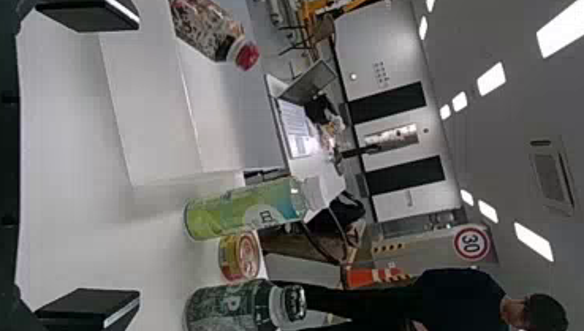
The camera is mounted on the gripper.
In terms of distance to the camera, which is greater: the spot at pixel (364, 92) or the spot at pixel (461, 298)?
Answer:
The spot at pixel (364, 92) lies farther out.
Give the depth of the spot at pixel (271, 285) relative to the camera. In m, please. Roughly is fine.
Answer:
It's 0.4 metres away.
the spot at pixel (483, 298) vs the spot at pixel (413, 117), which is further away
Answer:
The spot at pixel (413, 117) sits farther back.
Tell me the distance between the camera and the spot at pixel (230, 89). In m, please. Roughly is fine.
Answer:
Close to 0.6 metres.
